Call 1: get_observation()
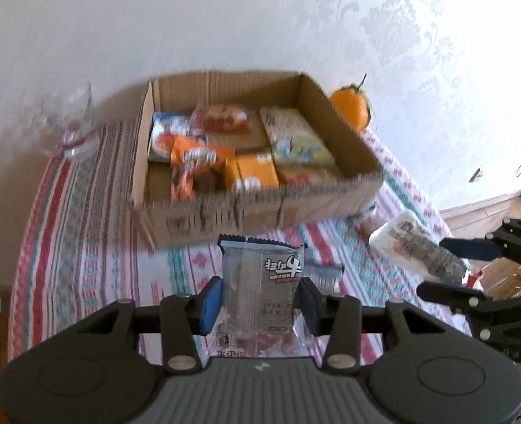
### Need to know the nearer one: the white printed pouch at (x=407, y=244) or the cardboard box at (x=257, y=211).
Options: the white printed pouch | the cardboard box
the white printed pouch

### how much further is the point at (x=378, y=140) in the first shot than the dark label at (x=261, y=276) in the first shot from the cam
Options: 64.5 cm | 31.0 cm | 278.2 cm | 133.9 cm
31.0 cm

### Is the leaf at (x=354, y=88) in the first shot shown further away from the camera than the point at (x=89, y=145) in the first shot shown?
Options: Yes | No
Yes

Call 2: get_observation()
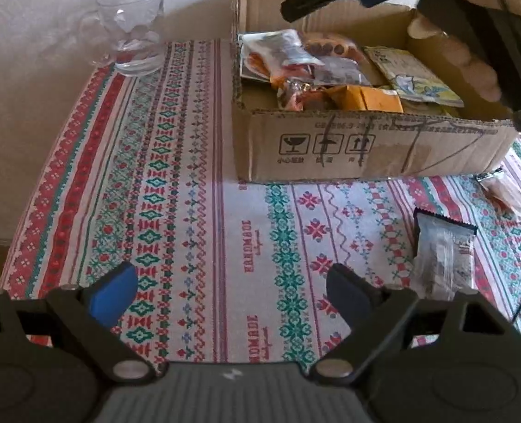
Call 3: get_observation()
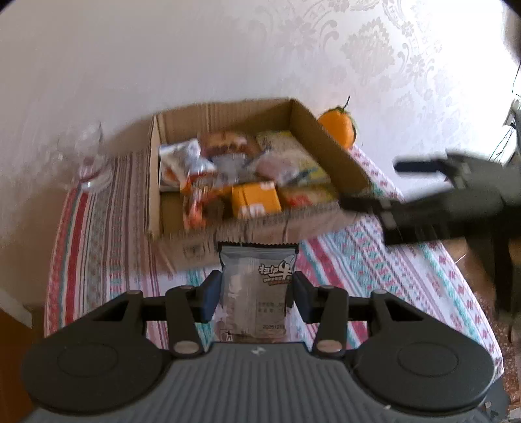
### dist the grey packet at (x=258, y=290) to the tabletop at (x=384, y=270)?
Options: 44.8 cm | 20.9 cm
20.9 cm

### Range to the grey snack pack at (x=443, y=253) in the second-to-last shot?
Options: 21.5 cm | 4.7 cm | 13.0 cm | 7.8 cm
21.5 cm

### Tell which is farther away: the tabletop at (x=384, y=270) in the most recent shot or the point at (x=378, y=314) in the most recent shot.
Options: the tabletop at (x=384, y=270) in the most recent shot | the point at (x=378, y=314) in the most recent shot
the tabletop at (x=384, y=270) in the most recent shot

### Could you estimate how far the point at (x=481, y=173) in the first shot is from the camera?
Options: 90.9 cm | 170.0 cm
90.9 cm

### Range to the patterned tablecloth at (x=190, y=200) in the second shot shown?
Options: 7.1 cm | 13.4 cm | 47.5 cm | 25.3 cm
25.3 cm

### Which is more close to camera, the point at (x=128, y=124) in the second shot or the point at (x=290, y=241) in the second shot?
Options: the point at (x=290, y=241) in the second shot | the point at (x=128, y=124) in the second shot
the point at (x=290, y=241) in the second shot

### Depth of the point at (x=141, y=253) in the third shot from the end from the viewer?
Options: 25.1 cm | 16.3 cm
25.1 cm

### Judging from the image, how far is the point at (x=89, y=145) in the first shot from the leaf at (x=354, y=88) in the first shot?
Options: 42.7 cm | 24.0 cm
42.7 cm

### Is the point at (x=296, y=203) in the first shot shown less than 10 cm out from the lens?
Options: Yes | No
No

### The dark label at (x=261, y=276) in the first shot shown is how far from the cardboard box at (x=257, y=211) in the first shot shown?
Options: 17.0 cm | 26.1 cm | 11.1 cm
11.1 cm

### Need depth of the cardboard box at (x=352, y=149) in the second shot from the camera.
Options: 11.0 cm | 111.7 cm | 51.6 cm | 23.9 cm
23.9 cm

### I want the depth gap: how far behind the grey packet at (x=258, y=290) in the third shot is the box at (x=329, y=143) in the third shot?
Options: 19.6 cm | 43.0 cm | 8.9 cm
19.6 cm

